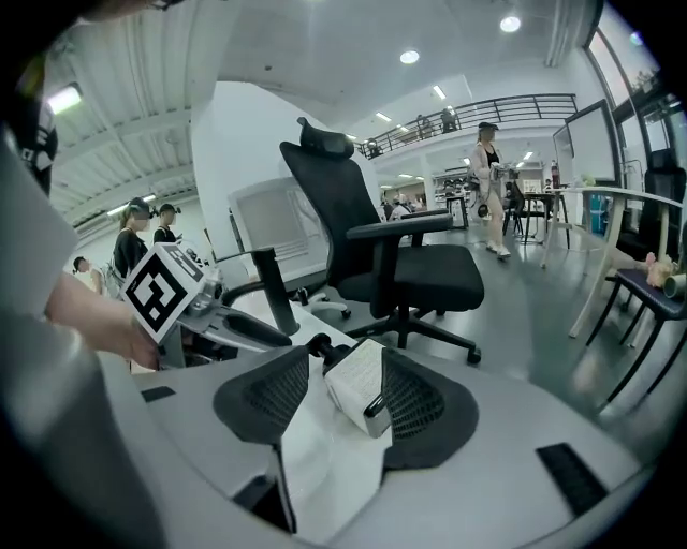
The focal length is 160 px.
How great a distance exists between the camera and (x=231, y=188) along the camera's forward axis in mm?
1534

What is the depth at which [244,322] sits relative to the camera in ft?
0.634

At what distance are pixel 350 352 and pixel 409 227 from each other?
24.7 centimetres

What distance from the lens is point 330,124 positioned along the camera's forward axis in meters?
5.514

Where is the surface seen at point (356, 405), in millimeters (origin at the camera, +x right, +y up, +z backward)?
(10, -107, -107)

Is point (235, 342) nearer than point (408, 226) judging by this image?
Yes

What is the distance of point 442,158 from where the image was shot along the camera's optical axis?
4.166 m

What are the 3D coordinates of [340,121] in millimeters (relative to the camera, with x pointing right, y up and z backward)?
(-164, 6246, -5372)

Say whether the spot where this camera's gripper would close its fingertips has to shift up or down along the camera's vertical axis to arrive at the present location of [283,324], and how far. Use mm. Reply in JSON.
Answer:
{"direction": "down", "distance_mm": 54}

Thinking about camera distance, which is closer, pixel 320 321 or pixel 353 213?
pixel 320 321

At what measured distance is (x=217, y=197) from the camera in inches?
50.72

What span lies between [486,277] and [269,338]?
164.4 cm

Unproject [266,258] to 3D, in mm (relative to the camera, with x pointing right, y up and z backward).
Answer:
(-136, 21, -267)

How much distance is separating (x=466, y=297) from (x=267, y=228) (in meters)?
0.820

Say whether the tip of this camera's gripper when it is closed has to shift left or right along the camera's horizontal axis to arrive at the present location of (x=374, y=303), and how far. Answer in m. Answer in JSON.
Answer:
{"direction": "right", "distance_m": 0.088}

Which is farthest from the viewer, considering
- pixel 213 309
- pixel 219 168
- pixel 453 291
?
pixel 219 168

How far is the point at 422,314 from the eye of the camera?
0.791 metres

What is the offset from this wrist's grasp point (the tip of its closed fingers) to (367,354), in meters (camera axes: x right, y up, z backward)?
(0.029, -0.028, -0.040)

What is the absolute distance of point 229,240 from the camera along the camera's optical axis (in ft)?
4.667

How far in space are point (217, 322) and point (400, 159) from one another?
6.352 meters

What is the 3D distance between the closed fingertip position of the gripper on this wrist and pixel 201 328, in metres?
0.138

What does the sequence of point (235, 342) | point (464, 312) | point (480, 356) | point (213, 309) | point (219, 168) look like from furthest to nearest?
point (219, 168) → point (464, 312) → point (480, 356) → point (213, 309) → point (235, 342)

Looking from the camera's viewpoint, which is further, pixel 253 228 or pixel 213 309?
pixel 253 228

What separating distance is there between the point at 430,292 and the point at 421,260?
21.9 centimetres

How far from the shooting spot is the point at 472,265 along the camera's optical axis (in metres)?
0.487

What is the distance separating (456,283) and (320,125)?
4171 mm

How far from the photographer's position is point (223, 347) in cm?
13.6
